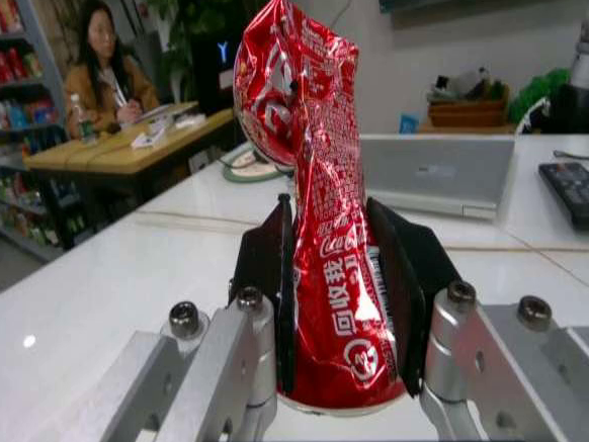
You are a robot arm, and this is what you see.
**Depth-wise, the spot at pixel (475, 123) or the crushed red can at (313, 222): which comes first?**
The crushed red can at (313, 222).

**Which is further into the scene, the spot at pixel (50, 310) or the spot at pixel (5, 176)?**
The spot at pixel (5, 176).

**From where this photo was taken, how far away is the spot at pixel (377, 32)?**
Roughly 2.28 metres.

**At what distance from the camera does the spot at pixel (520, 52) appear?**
Roughly 1.89 metres.

